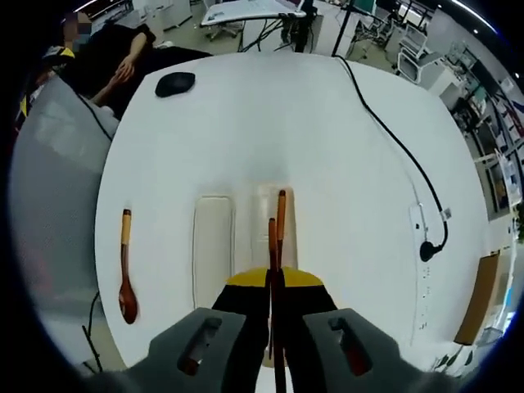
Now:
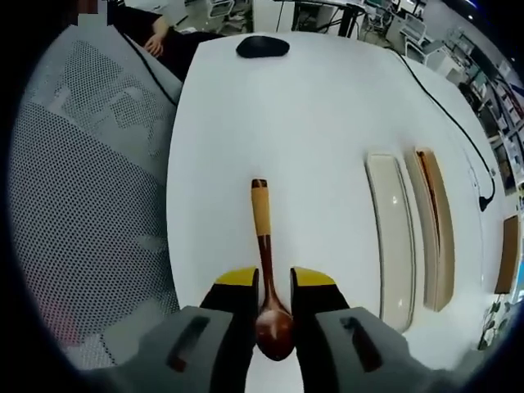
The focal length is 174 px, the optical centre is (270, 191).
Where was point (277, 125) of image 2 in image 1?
[147, 169]
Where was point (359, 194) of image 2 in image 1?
[180, 231]
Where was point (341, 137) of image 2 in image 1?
[185, 179]
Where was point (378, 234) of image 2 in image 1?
[191, 268]
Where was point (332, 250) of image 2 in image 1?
[154, 266]
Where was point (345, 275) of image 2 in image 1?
[162, 287]
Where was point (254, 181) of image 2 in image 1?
[124, 210]
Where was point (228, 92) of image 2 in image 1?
[134, 136]
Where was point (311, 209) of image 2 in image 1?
[147, 234]
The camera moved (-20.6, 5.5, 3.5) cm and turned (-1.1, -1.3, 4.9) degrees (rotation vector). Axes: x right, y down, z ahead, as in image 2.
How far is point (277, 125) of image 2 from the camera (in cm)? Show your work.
In image 1: (147, 169)
Lens distortion: too large to triangulate
Depth by eye ≈ 19.9 cm
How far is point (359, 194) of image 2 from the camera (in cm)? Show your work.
In image 1: (180, 231)
Lens distortion: too large to triangulate
Depth by eye ≈ 17.2 cm
